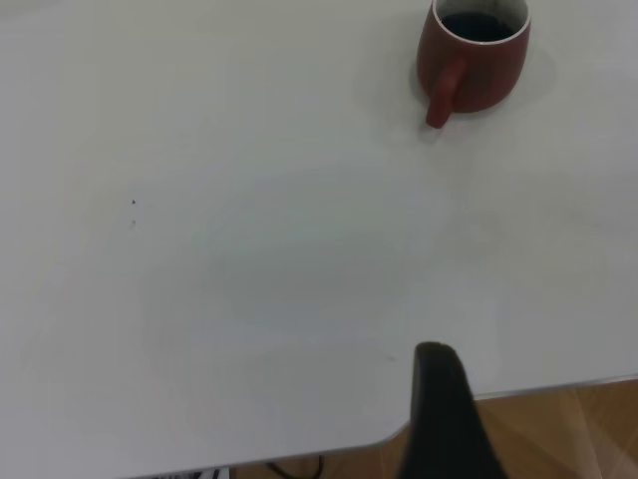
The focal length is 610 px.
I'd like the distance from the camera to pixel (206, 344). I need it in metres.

about 0.489 metres

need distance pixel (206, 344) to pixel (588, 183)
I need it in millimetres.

about 349 millimetres

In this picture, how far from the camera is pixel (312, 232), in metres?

about 0.526 metres

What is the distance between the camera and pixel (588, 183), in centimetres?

about 52.8 centimetres

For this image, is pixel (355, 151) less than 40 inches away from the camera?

yes

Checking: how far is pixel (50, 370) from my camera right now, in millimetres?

about 489 millimetres

